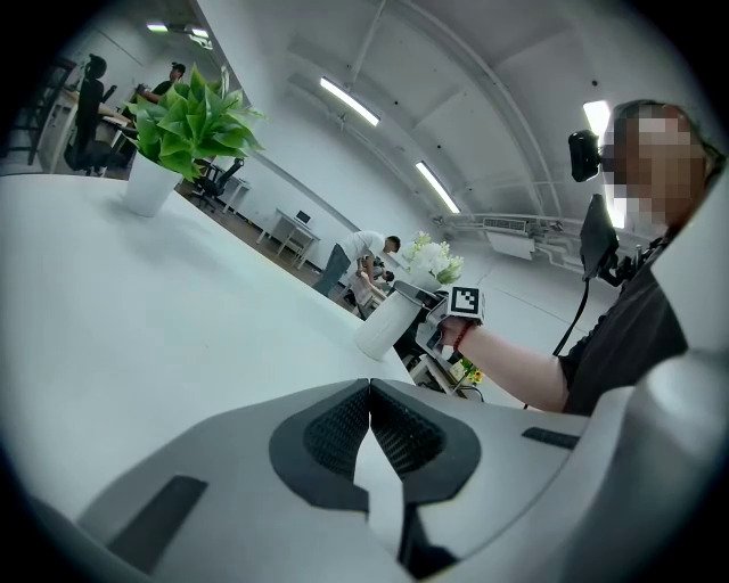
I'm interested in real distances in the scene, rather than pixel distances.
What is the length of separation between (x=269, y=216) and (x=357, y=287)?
3.149 m

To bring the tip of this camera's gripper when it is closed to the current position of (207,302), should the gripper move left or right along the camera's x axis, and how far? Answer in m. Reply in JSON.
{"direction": "left", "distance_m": 0.223}

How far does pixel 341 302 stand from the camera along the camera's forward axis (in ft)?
11.073

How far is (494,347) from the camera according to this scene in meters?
0.284

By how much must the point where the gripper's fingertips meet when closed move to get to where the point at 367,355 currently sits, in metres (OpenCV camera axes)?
(-0.006, 0.098, 0.296)

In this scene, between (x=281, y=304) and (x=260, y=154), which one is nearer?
(x=281, y=304)

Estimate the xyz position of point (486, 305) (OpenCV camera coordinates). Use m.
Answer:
(2.225, 0.213, 2.786)

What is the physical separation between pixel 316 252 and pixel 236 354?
427.1 cm

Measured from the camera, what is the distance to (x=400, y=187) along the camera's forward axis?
397.8cm

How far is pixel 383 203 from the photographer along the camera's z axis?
4047 mm

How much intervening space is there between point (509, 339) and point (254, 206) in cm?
582.2

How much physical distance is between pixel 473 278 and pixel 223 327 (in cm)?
404.4

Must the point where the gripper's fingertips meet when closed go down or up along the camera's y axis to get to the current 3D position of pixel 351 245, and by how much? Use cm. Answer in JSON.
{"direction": "up", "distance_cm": 66.4}

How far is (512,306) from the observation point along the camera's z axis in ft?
7.797

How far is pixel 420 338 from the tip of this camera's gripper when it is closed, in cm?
26.1

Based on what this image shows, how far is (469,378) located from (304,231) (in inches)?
133.94

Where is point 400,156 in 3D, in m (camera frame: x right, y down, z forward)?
(0.778, -3.164, 3.272)

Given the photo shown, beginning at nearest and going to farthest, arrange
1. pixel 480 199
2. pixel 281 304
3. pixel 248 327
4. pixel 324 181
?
pixel 248 327 < pixel 281 304 < pixel 480 199 < pixel 324 181

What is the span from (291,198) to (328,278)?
2850 millimetres

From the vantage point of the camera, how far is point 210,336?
153 mm

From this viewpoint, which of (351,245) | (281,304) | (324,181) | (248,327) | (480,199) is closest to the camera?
(248,327)

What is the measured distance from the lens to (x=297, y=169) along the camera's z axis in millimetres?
3366

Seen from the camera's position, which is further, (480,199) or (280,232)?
(280,232)

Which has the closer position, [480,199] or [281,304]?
[281,304]

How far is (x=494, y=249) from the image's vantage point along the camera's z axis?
297.9 cm

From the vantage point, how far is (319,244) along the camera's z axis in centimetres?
408.8

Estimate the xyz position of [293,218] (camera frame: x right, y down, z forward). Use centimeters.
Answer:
(-153.9, -161.0, 328.1)
